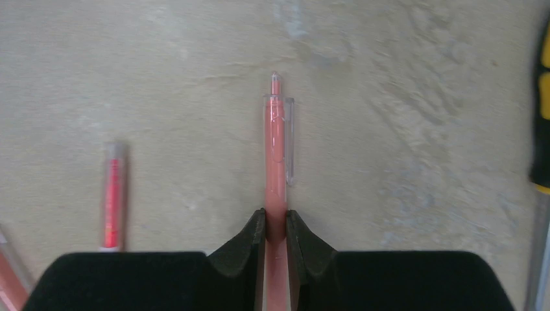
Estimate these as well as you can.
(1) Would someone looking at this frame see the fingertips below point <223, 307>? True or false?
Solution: False.
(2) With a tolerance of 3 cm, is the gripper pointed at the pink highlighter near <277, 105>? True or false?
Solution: False
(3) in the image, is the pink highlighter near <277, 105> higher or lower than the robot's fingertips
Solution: In the image, the pink highlighter near <277, 105> appears higher than the robot's fingertips.
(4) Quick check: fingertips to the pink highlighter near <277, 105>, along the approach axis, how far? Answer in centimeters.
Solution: About 3.5 cm along the axis.
